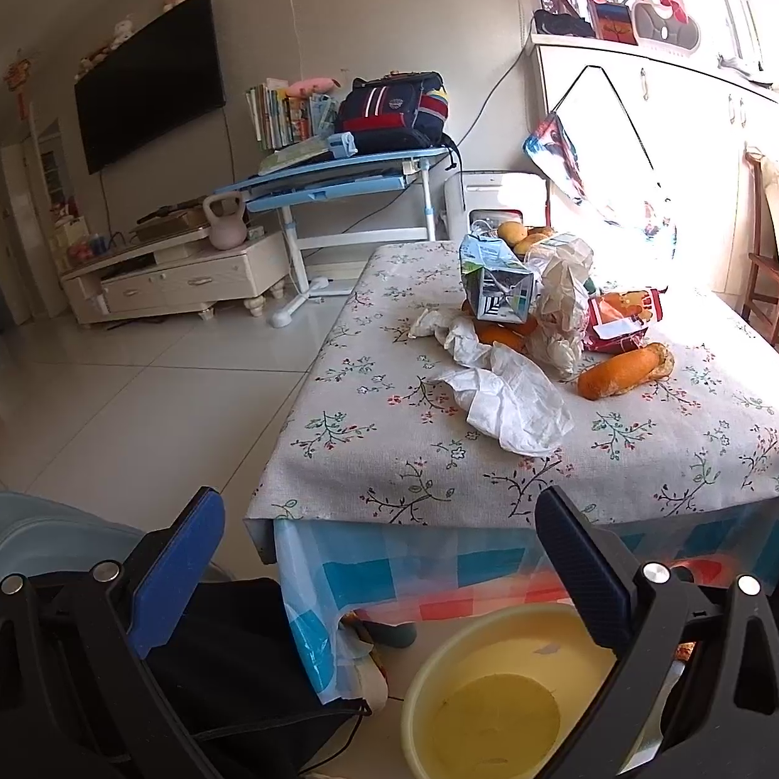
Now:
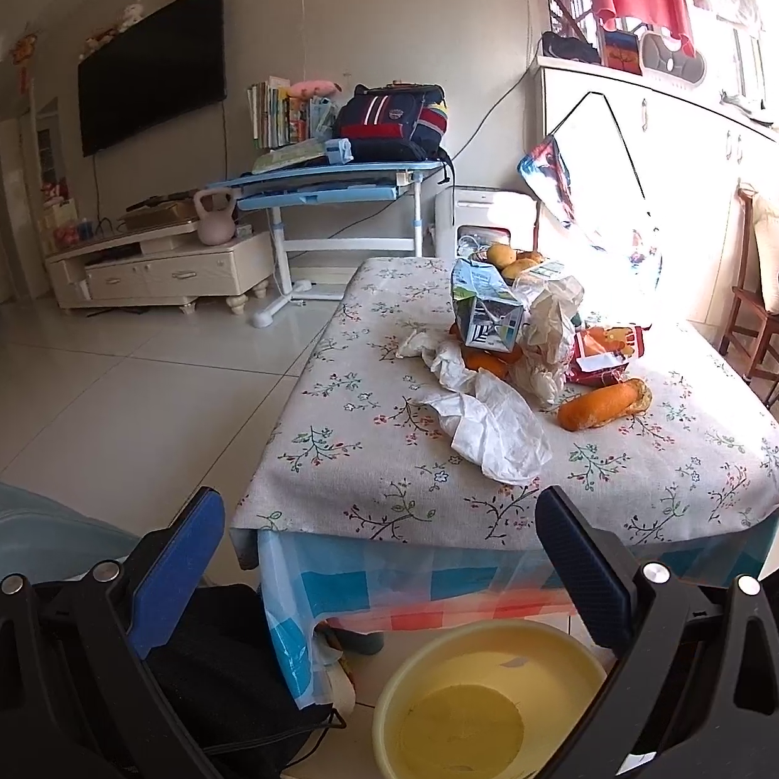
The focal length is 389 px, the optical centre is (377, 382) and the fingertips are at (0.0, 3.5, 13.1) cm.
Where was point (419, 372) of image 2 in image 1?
[433, 351]
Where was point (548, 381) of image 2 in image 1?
[565, 349]
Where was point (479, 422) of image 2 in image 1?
[495, 395]
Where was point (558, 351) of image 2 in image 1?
[572, 317]
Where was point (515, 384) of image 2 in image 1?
[532, 355]
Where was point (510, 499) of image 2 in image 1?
[532, 473]
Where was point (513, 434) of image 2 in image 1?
[532, 405]
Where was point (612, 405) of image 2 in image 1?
[633, 371]
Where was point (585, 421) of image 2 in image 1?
[607, 389]
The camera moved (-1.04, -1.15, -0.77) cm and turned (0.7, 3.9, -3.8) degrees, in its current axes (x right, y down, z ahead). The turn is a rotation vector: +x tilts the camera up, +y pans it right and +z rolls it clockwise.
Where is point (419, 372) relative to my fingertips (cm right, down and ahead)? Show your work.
In image 1: (433, 351)
Lens distortion: small
With the camera's turn undone = (433, 351) rotated by (-0.7, -3.9, 3.8) degrees = (408, 359)
Disparity in y = 359 - 372 = -13 px
Pixels from centre = 359 - 382 = -23 px
Depth = (focal length * move down - pixels from centre * move ahead) / disparity = (389 * (-1.15) - (-23) * (-0.77)) / (-13) = (-447.35 - 17.71) / (-13) = -465.06 / (-13) = 35.8 cm
Right of the camera = (x - centre x) * depth / focal length = (419 - 377) * 35.8 / 389 = 3.9 cm
Down from the camera = (y - centre y) * depth / focal length = (372 - 382) * 35.8 / 389 = -0.9 cm
Offset = (right, down, depth) - fingertips = (3.9, -0.9, 35.8) - (0.0, 3.5, 13.1) = (3.9, -4.4, 22.7) cm
If I closed now, would that point be between the fingertips? no
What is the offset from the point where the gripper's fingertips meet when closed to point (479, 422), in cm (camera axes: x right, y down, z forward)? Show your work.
In image 1: (495, 395)
Lens distortion: small
With the camera's turn undone = (495, 395) rotated by (-0.7, -3.9, 3.8) degrees = (465, 406)
Disparity in y = 406 - 422 = -16 px
Pixels from centre = 406 - 382 = 24 px
Depth = (focal length * move down - pixels from centre * move ahead) / disparity = (389 * (-1.15) - 24 * (-0.77)) / (-16) = (-447.35 - (-18.48)) / (-16) = -428.87 / (-16) = 26.8 cm
Right of the camera ~ 7.3 cm
Down from the camera ~ 2.8 cm
Offset = (right, down, depth) - fingertips = (7.3, 2.8, 26.8) - (0.0, 3.5, 13.1) = (7.3, -0.7, 13.7) cm
If I closed now, would that point be between the fingertips? no
